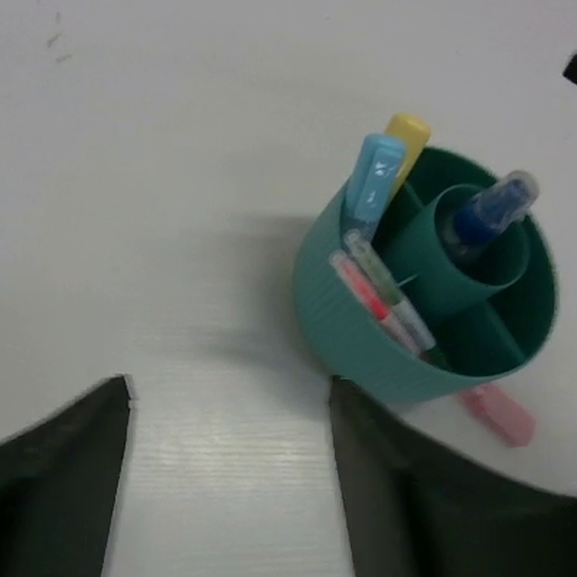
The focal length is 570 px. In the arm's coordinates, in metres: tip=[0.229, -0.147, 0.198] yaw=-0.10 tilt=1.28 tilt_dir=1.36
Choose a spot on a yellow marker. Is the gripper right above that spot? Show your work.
Yellow marker: at (411, 130)
Spot straight below the gripper: (124, 479)
Gap right in the image ≈ 0.121 m
Gap up in the image ≈ 0.170 m
Image right, in the arm's axes = (cos(yaw), sin(yaw)) = (cos(-0.10), sin(-0.10)) = (0.995, -0.100)
Image up, in the arm's axes = (-sin(yaw), cos(yaw)) = (0.100, 0.995)
Move = gap right * image right + gap up * image up = 0.121 * (0.995, -0.100) + 0.170 * (0.100, 0.995) = (0.137, 0.157) m
Goal = tip + move = (0.229, -0.147) + (0.137, 0.157) = (0.366, 0.010) m
Distance to move = sqrt(0.137^2 + 0.157^2) = 0.208 m
Lined up (within 0.02 m)? 0.208 >= 0.02, so no
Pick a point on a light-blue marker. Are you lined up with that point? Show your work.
Light-blue marker: at (375, 176)
Spot straight below the gripper: (124, 479)
Gap right in the image ≈ 0.104 m
Gap up in the image ≈ 0.144 m
Image right, in the arm's axes = (cos(yaw), sin(yaw)) = (cos(-0.10), sin(-0.10)) = (0.995, -0.100)
Image up, in the arm's axes = (-sin(yaw), cos(yaw)) = (0.100, 0.995)
Move = gap right * image right + gap up * image up = 0.104 * (0.995, -0.100) + 0.144 * (0.100, 0.995) = (0.118, 0.133) m
Goal = tip + move = (0.229, -0.147) + (0.118, 0.133) = (0.347, -0.014) m
Distance to move = sqrt(0.118^2 + 0.133^2) = 0.178 m
Lined up (within 0.02 m)? 0.178 >= 0.02, so no
